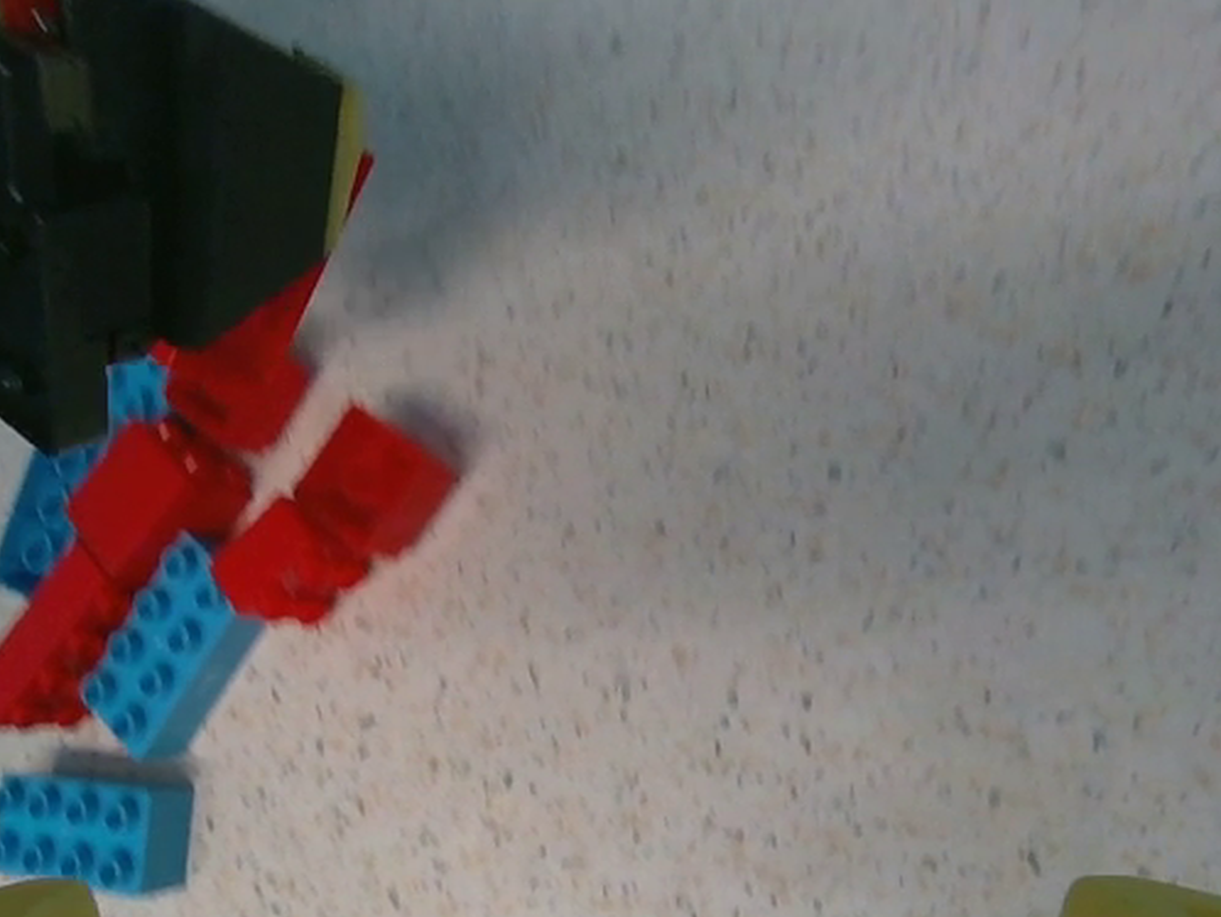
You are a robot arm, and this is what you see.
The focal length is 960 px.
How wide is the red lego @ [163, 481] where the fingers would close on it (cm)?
About 3.7 cm.

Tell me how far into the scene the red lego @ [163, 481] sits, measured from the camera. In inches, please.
It's about 11.1 in away.

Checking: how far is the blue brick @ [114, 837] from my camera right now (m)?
Maybe 0.287 m.

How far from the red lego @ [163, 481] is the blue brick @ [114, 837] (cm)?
My estimate is 10.8 cm.

